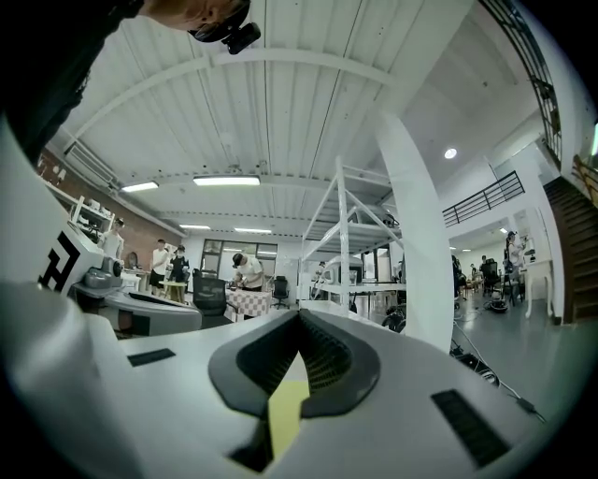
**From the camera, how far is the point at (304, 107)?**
~1.3 metres

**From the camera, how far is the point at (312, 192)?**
~3.0 metres

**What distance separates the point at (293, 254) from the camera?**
~5.2 metres

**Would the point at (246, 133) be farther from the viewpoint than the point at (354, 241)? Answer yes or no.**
yes

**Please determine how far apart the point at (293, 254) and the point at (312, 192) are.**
~2.8 metres

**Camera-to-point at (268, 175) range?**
~2.5 metres

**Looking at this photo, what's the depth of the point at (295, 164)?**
~2.2 metres

